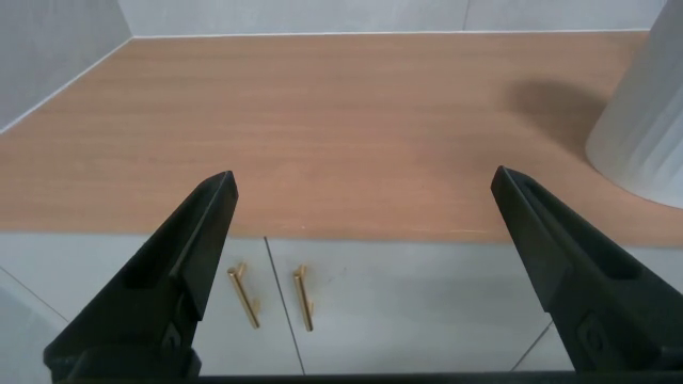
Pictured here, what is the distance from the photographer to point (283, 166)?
1.482 feet

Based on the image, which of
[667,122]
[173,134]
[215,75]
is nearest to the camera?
[667,122]

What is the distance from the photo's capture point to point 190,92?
617 millimetres

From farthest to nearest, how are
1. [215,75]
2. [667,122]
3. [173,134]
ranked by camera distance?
[215,75], [173,134], [667,122]

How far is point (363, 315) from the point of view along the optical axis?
1.791ft

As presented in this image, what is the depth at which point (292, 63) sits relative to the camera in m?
0.705

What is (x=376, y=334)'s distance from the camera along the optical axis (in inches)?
23.60

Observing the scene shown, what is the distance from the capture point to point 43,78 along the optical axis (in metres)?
0.615

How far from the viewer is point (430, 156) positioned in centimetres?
46.6

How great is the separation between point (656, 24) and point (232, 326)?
694 mm

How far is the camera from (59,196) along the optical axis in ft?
1.379

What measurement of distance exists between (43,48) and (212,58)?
11.30 inches

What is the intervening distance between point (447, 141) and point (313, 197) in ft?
0.710

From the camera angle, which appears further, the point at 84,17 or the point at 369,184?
the point at 84,17

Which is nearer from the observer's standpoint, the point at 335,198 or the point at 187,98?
the point at 335,198

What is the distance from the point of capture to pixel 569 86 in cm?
61.5

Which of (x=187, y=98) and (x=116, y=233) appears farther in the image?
(x=187, y=98)

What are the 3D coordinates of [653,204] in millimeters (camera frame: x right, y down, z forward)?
(360, 8, 397)

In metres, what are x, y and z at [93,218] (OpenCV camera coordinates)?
(-0.281, 0.024, 0.392)

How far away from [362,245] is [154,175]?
0.280 metres

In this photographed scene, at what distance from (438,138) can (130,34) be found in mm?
787

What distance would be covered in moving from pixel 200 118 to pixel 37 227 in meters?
0.252

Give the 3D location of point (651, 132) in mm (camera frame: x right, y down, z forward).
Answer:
(333, -69, 369)
